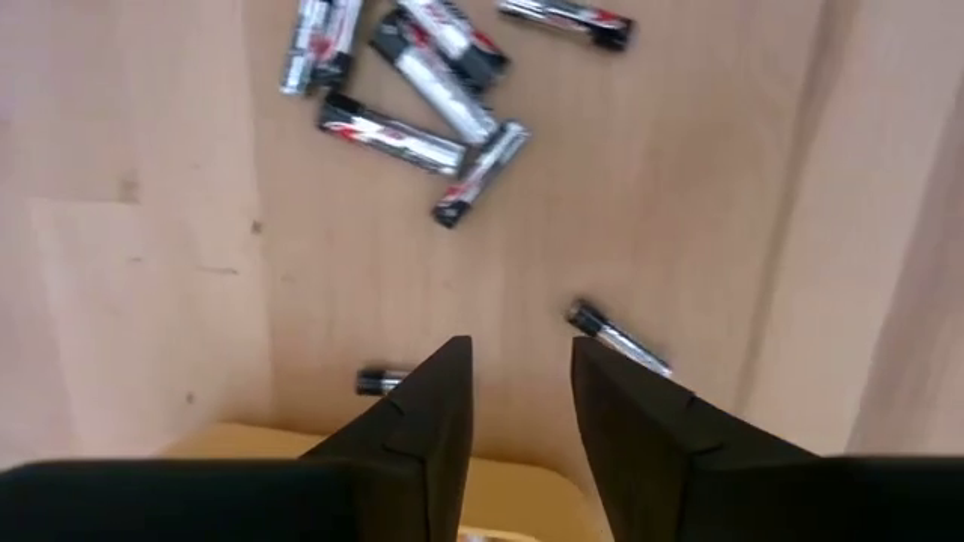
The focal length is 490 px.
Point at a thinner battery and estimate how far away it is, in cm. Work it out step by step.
Pixel: (399, 42)
Edge pixels: (421, 92), (448, 66)
Size in pixels = sqrt((448 - 421)^2 + (92 - 66)^2) = 37 px
Physical size ≈ 1.2 cm
Distance from the camera = focal length * physical size / size in pixels = 490 * 1.2 / 37 = 15.9 cm
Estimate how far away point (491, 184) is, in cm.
17.2
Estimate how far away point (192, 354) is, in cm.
19.9
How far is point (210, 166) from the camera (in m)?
0.177
